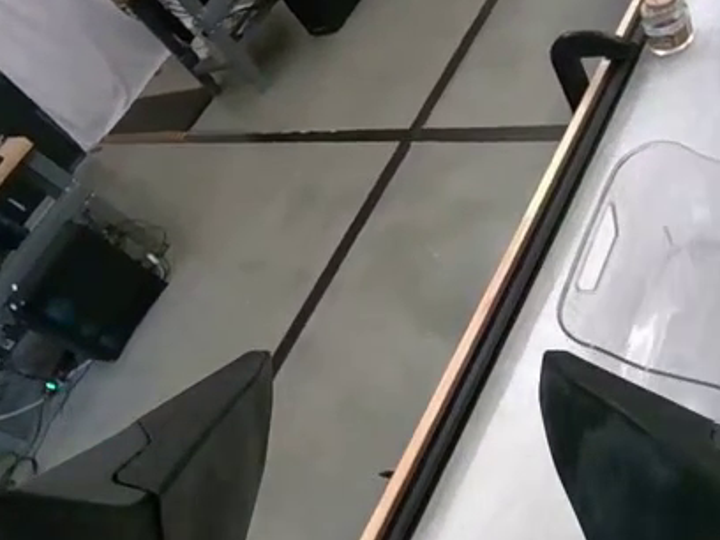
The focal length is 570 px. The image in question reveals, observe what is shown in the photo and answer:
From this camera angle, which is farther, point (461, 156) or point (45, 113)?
point (45, 113)

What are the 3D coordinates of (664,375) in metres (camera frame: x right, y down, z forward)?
(0.228, 0.079, 0.424)

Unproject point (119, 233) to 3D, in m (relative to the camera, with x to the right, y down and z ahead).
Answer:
(-1.269, -0.190, 3.004)

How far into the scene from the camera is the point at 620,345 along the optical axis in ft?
1.499

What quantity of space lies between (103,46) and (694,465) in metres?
5.166

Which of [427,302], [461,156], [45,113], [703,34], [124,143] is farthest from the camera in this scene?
[124,143]

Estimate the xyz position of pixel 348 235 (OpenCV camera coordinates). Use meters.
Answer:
(-0.046, -0.136, 2.277)

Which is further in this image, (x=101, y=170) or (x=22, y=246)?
(x=101, y=170)

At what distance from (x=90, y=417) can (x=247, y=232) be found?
3.697 ft

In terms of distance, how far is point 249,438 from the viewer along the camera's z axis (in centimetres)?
8.8

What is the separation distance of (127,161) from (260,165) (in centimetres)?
175.2

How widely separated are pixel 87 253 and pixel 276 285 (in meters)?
0.972

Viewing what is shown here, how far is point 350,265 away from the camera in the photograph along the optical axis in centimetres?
216.3

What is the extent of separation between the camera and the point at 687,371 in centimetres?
41.7

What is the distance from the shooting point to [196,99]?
166.42 inches

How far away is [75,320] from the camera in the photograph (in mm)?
2622

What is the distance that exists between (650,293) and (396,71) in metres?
2.578

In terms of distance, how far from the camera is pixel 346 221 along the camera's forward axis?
7.684 feet

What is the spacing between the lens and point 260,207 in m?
2.829

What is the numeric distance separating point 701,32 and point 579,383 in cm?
65.5

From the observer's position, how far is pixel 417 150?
2.352 m

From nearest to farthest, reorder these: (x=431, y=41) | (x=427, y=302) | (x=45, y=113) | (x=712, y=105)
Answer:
(x=712, y=105), (x=427, y=302), (x=431, y=41), (x=45, y=113)

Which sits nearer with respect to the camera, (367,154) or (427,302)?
(427,302)
